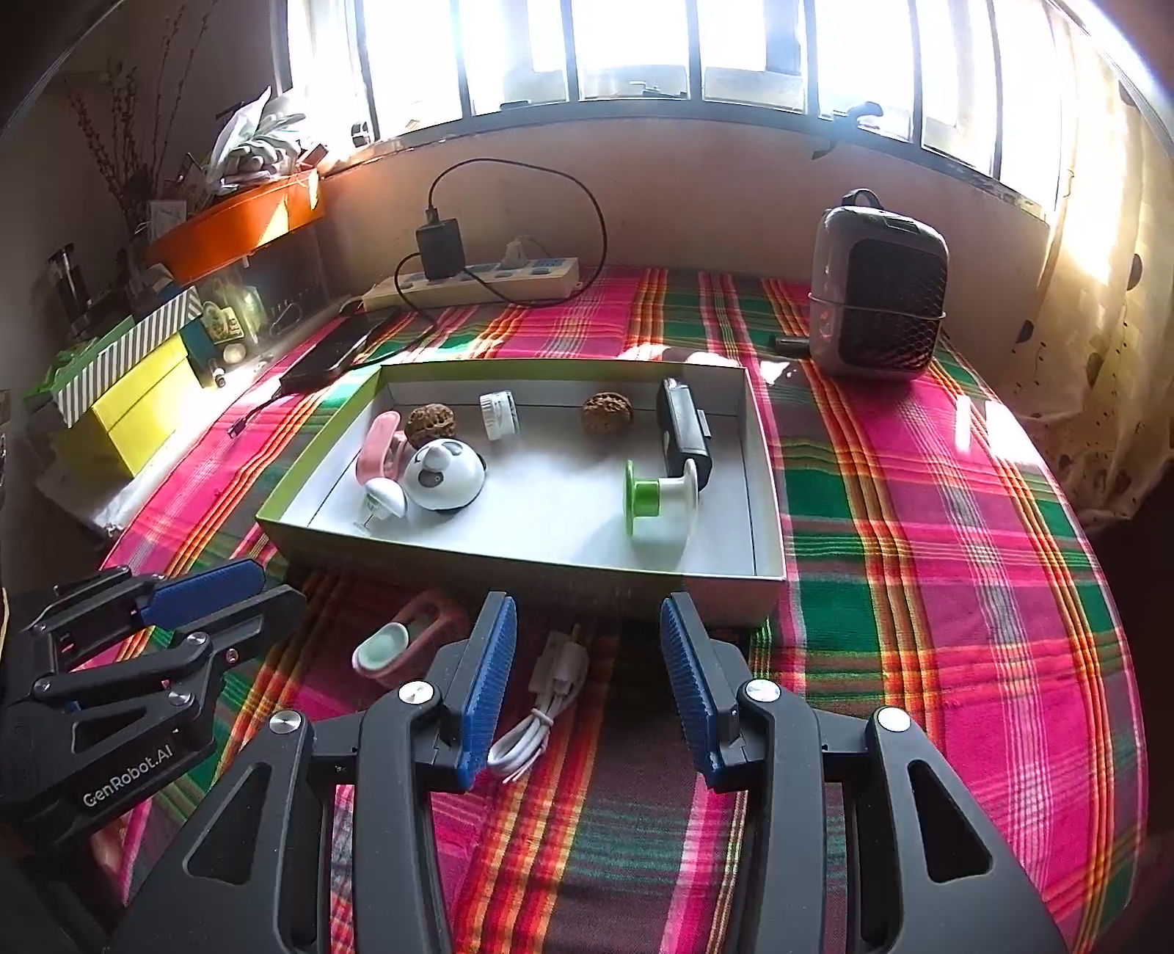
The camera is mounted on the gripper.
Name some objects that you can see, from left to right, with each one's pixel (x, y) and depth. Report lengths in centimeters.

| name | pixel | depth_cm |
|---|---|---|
| black smartphone | [329, 359] | 36.3 |
| pink plastic clip | [385, 450] | 23.4 |
| walnut | [428, 423] | 24.5 |
| pink plastic clip | [431, 621] | 16.2 |
| black rectangular device | [439, 244] | 43.2 |
| white round toy | [445, 474] | 22.1 |
| white bottle cap | [498, 409] | 25.0 |
| white power strip | [551, 277] | 42.1 |
| open green box | [555, 438] | 26.3 |
| white coiled cable | [558, 678] | 14.9 |
| walnut | [604, 412] | 24.4 |
| green and white spool | [643, 497] | 19.3 |
| black rectangular device | [683, 428] | 21.9 |
| gray portable heater | [879, 281] | 23.8 |

